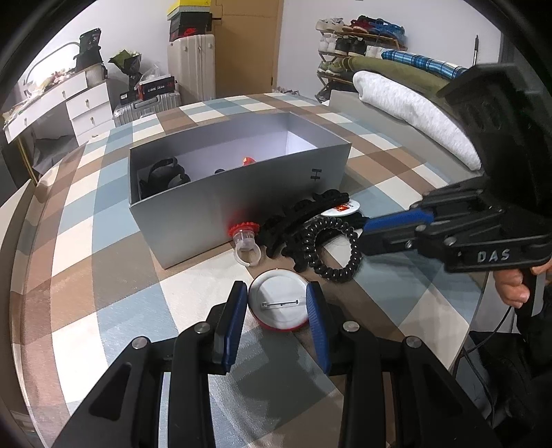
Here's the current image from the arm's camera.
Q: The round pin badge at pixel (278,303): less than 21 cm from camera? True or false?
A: true
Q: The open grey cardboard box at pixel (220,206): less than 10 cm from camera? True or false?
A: false
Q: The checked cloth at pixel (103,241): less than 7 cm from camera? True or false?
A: false
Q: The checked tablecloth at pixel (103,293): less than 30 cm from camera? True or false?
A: true
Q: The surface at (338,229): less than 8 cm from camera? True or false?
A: false
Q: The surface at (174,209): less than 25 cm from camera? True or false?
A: true
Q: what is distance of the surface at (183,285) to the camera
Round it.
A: 14 cm
